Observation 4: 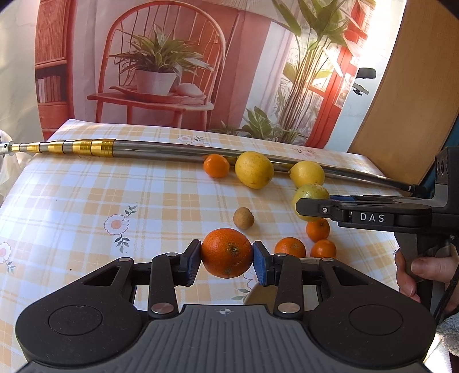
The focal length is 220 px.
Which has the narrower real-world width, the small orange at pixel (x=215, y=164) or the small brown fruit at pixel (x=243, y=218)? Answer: The small brown fruit
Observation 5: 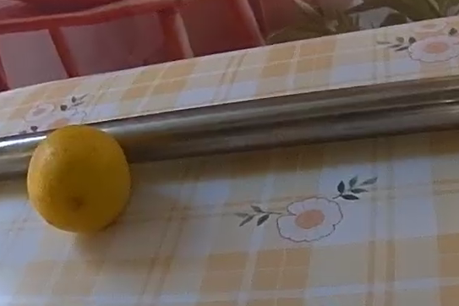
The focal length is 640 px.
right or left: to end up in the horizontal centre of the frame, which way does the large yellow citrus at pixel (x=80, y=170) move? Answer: Right
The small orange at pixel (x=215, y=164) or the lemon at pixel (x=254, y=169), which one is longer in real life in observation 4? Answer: The lemon
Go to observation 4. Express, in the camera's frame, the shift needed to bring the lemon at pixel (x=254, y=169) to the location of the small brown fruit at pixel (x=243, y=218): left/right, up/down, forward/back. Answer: 0.8 inches to the left, 2.6 inches down, 1.8 inches back
